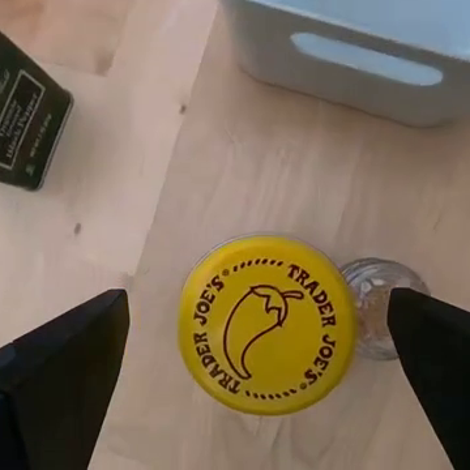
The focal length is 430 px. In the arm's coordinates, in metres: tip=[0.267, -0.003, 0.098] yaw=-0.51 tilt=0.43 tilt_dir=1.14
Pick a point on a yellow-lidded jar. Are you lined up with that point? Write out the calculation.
Yellow-lidded jar: at (266, 321)
Spot straight below the gripper: (254, 312)
Offset right in the picture: about 0.004 m
Offset up in the picture: about -0.003 m
Picture right, in the arm's axes = (cos(yaw), sin(yaw)) = (cos(-0.51), sin(-0.51)) = (0.873, -0.488)
Picture up, in the arm's axes = (-sin(yaw), cos(yaw)) = (0.488, 0.873)
Move = offset right * picture right + offset up * picture up = 0.004 * (0.873, -0.488) + (-0.003) * (0.488, 0.873) = (0.002, -0.005) m
Goal = tip + move = (0.267, -0.003) + (0.002, -0.005) = (0.269, -0.008) m
Distance to move = sqrt(0.002^2 + (-0.005)^2) = 0.005 m
Lined up (within 0.02 m)? 0.005 < 0.02, so yes
